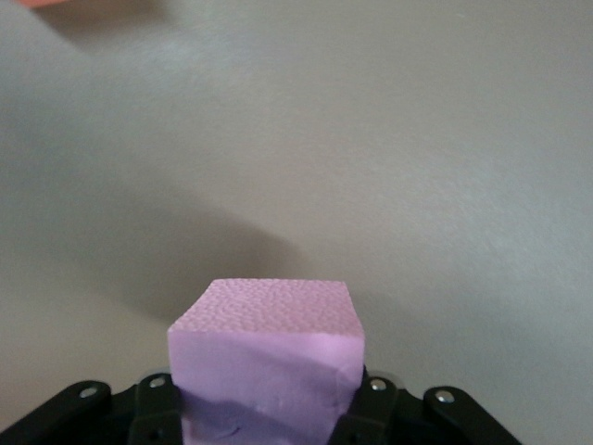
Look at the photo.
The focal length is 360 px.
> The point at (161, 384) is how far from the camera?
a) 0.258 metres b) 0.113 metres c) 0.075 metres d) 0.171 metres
b
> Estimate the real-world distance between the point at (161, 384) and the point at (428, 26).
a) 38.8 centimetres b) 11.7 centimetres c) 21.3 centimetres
c
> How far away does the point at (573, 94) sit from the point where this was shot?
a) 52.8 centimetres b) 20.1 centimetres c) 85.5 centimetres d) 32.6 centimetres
b
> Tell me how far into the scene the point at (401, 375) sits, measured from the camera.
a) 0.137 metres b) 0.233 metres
b
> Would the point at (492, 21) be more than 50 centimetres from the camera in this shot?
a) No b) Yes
a
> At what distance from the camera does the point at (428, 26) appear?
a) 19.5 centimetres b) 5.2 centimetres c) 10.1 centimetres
a
